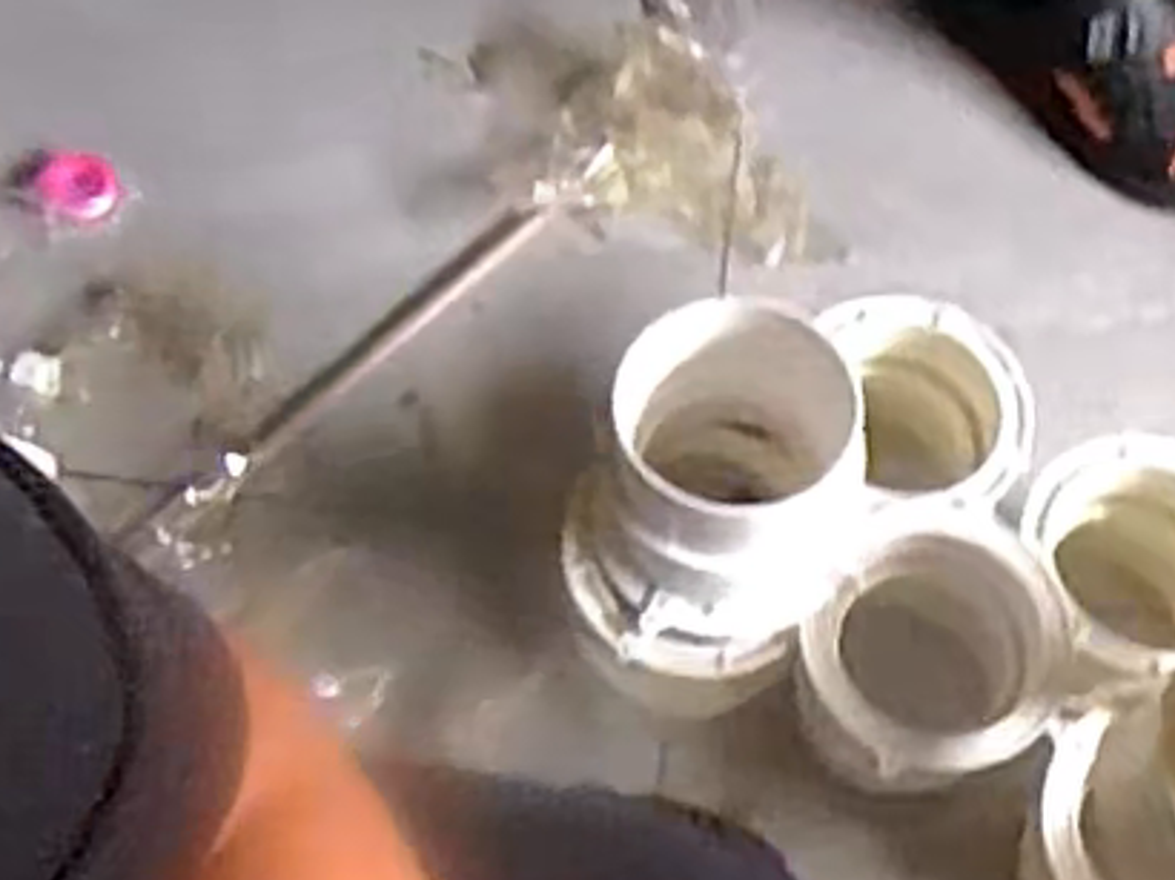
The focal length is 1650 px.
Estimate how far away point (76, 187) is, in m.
1.035
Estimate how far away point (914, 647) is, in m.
0.840
